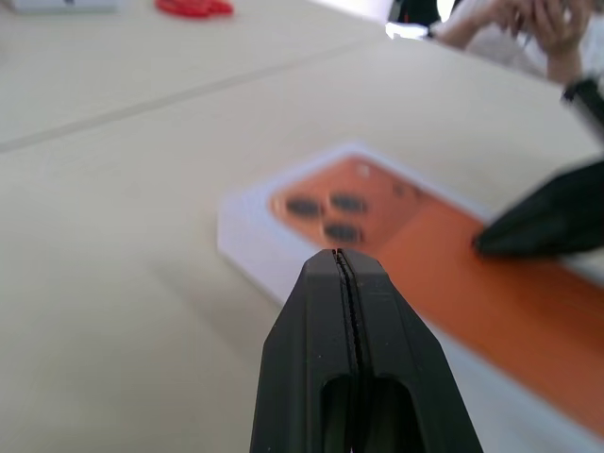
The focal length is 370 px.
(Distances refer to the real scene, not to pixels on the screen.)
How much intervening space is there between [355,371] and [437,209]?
132 millimetres

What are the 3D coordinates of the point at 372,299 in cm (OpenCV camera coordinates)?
(1.3, 1.3, 7.0)

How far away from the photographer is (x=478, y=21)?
79.9 centimetres

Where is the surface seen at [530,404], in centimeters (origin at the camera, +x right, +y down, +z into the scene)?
(6.9, 5.3, 11.0)

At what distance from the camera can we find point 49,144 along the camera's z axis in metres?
0.208

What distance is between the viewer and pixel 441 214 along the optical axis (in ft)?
0.565

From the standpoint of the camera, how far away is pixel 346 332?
0.211ft

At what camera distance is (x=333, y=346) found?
0.061 meters

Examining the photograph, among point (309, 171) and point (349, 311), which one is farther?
point (309, 171)

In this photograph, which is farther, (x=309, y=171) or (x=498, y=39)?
(x=498, y=39)

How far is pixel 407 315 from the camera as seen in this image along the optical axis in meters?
0.068

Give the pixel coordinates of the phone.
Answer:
(425, 255)

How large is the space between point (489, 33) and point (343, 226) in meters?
0.867

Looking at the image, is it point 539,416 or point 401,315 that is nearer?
point 401,315

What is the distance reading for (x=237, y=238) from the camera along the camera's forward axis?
0.157 meters

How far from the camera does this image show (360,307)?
6.9 centimetres

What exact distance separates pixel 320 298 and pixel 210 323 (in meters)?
0.082
